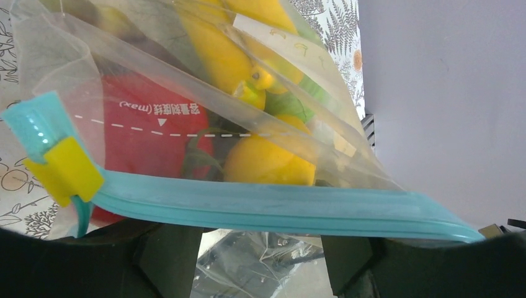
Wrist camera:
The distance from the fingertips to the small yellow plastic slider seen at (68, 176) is 9.1 cm.
